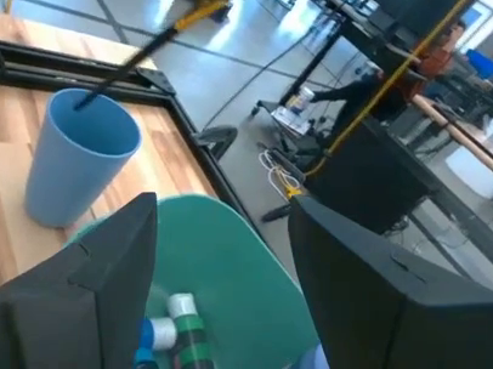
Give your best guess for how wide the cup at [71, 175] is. 7.1 centimeters
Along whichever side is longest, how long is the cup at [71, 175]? 13.1 centimeters
